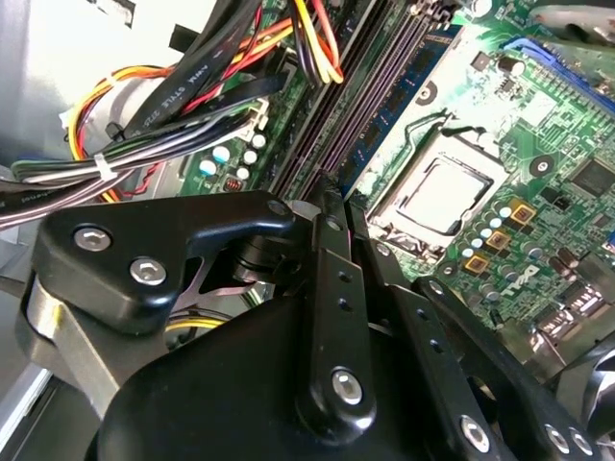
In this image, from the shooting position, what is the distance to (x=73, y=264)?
0.064 m

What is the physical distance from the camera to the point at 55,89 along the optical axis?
184 millimetres

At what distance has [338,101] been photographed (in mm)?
167

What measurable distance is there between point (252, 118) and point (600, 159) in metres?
0.171

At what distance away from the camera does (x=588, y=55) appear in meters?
0.121

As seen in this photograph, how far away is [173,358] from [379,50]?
14.3 cm

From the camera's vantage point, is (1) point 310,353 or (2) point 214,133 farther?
(2) point 214,133

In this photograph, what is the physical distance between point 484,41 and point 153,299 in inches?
6.45

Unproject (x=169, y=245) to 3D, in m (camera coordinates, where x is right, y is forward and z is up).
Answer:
(-0.028, 0.079, -0.003)

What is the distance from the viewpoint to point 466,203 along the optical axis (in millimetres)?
194

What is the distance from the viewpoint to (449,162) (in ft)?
0.598

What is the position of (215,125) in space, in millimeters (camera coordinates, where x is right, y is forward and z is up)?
(-31, 130, 35)

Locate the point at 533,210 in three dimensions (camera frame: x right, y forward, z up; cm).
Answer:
(11.8, 19.6, 0.9)

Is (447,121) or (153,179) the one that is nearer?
(447,121)

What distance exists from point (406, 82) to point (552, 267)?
0.150 meters

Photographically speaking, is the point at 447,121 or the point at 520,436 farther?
the point at 447,121

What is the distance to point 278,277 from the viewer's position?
0.364ft

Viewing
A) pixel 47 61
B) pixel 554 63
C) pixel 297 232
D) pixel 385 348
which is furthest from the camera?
pixel 47 61

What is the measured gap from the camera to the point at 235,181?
183 mm

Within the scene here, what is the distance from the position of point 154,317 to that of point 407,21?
0.143m

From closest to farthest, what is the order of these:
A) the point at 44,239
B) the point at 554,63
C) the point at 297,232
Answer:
the point at 44,239 → the point at 297,232 → the point at 554,63

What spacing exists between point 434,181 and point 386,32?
0.237 ft

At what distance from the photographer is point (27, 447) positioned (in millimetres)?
182
